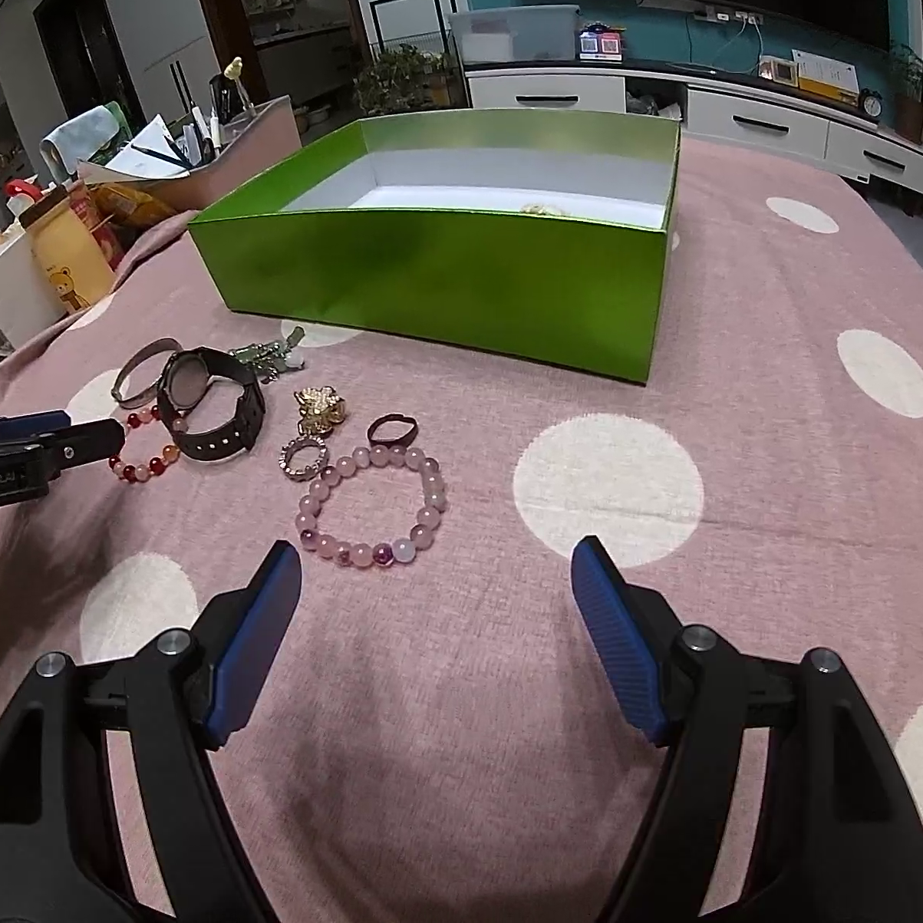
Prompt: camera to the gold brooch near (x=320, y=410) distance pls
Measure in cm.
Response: 20.5 centimetres

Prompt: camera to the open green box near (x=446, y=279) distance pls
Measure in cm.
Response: 20.1 centimetres

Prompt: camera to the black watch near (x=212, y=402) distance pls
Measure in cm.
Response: 24.2 centimetres

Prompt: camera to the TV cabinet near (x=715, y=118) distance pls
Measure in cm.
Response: 125.6 centimetres

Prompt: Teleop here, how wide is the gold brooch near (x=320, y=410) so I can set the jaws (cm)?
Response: 2.1 centimetres

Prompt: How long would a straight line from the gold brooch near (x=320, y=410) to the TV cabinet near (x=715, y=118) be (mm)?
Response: 1884 millimetres

